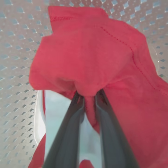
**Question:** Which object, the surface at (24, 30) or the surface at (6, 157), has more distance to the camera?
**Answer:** The surface at (6, 157).

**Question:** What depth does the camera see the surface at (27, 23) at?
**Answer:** 5.6 in.

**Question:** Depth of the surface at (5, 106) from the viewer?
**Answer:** 6.4 in.

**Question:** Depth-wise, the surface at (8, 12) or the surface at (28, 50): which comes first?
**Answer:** The surface at (8, 12).

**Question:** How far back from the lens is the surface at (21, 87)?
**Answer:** 7.1 in.

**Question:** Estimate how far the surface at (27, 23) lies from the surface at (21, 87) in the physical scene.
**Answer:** 3.7 in.

